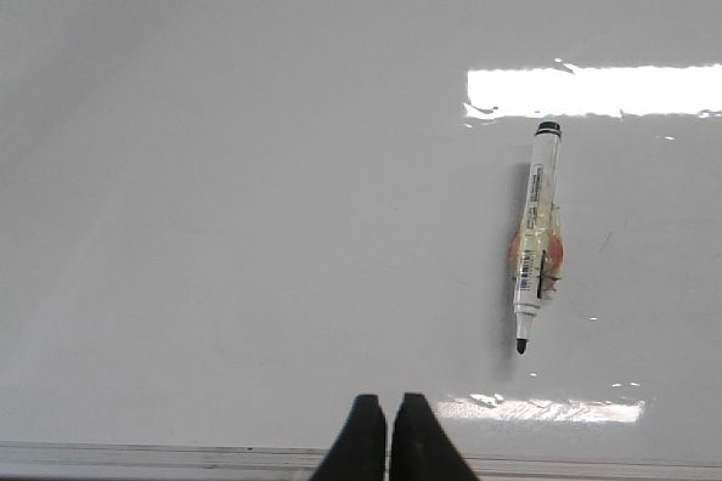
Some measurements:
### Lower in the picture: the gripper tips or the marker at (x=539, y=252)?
In the picture, the gripper tips appear lower than the marker at (x=539, y=252).

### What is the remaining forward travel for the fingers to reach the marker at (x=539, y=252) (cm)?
Looks like 21.9 centimetres.

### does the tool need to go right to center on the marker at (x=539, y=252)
yes

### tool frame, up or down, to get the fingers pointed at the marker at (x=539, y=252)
The gripper should go down.

